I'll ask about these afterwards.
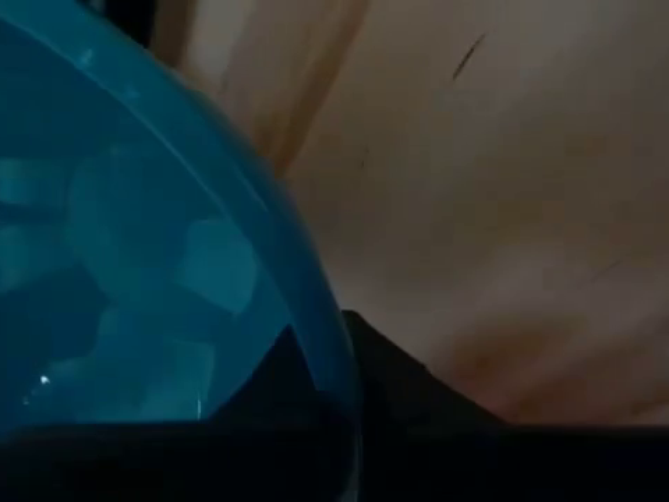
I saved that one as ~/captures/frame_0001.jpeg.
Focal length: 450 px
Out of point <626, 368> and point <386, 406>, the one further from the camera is point <626, 368>.
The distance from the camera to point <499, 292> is 12.1 cm.
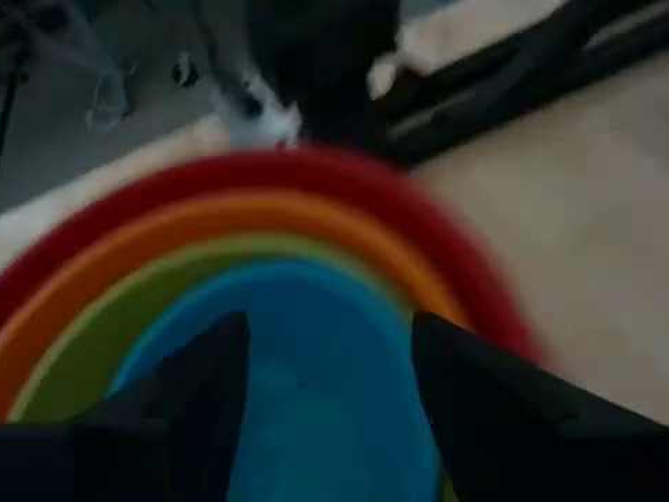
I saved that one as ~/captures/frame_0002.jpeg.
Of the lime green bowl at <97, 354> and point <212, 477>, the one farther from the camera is the lime green bowl at <97, 354>.
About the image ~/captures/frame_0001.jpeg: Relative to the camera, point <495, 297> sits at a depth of 12.3 cm.
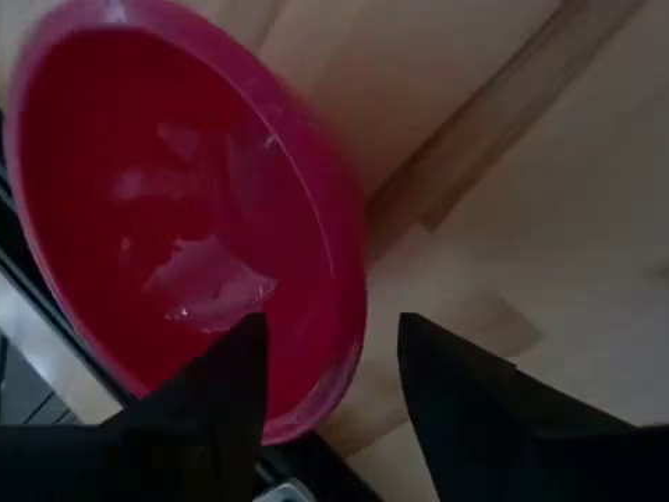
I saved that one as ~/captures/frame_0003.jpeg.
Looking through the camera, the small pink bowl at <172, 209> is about 14.4 cm away.
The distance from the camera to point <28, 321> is 25.8 cm.
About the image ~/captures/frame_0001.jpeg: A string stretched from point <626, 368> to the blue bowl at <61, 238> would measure 15.9 cm.
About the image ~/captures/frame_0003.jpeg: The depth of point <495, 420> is 6.7 cm.
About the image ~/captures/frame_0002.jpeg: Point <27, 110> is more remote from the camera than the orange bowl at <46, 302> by 175.0 cm.
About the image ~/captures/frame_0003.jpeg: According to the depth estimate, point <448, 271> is 13.4 cm from the camera.
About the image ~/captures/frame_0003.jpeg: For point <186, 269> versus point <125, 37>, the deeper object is point <186, 269>.
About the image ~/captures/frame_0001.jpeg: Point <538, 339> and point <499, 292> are 1.6 cm apart.
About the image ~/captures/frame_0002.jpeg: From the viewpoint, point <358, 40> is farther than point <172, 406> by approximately 19.6 cm.
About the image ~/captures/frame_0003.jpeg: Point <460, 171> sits 12.1 cm from the camera.
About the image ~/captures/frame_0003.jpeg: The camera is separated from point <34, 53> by 10.2 cm.
